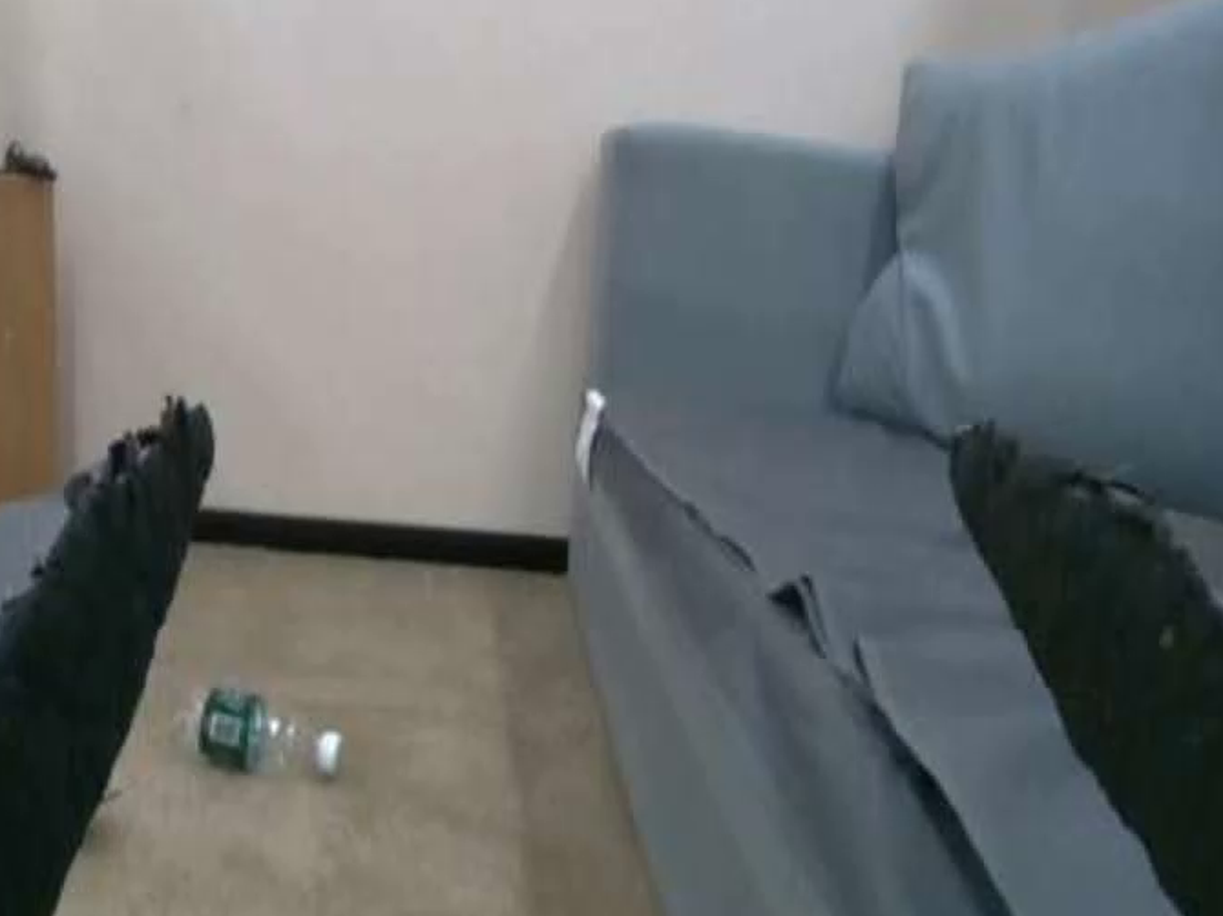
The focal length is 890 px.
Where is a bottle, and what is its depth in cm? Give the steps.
Pixel: (243, 734)
Edges: (193, 722), (340, 751)
Span in the image = sqrt((340 - 193)^2 + (751 - 722)^2) = 150 px
True span: about 16.0 cm
Distance = focal length * true span / span in the image = 890 * 16.0 / 150 = 94.9 cm
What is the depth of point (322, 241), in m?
1.43
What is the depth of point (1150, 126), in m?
0.94
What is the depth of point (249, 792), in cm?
94.6
